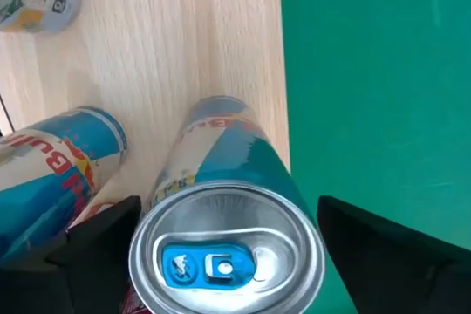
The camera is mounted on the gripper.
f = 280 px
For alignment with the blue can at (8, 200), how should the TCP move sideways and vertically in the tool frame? 7.3 centimetres to the left, 1.2 centimetres up
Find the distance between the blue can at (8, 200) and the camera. 9.1 centimetres
